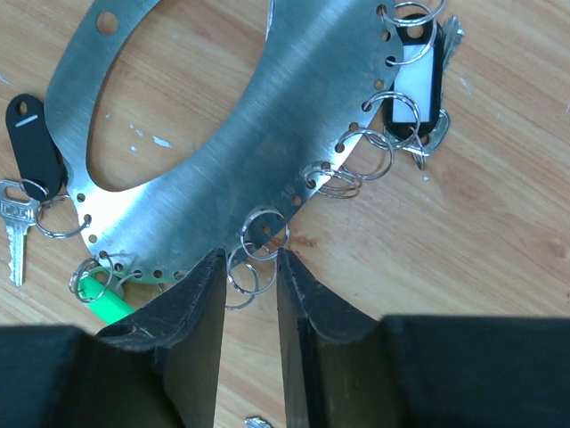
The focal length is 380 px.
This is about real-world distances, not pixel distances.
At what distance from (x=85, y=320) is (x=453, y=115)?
194mm

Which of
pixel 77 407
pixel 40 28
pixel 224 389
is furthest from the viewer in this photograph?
pixel 224 389

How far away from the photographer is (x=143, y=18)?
0.15 metres

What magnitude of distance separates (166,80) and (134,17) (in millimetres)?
27

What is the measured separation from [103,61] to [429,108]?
13.5 cm

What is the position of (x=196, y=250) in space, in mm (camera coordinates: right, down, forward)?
(-41, 16, 171)

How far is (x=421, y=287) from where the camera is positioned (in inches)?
6.95

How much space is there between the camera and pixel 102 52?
151mm

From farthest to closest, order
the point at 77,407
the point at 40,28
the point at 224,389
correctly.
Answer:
the point at 224,389 → the point at 40,28 → the point at 77,407

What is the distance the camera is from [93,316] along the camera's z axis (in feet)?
0.60

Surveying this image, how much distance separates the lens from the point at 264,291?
0.18m

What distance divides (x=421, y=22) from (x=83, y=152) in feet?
0.49

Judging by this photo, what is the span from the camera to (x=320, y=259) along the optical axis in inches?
6.87

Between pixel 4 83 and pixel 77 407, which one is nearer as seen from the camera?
pixel 77 407

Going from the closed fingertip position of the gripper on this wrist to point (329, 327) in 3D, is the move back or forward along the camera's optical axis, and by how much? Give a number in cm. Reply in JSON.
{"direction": "back", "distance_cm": 7.3}

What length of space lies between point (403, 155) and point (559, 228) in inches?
2.87

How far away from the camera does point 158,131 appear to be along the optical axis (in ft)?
0.54

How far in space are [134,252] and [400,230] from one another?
4.72 inches

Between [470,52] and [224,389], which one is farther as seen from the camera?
[224,389]

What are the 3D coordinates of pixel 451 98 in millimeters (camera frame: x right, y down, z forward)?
(67, -47, 160)

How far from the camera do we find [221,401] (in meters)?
0.19

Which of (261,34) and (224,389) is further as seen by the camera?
(224,389)

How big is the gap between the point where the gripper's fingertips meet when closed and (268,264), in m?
0.03

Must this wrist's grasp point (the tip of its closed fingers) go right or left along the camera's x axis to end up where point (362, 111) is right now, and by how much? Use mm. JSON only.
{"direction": "right", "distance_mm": 50}

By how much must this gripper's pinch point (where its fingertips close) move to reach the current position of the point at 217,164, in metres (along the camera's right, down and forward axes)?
(-0.010, -0.038, 0.014)

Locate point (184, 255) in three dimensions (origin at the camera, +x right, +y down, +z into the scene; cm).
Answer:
(-4.6, 1.9, 17.2)

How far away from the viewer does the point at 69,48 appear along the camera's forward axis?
150 millimetres
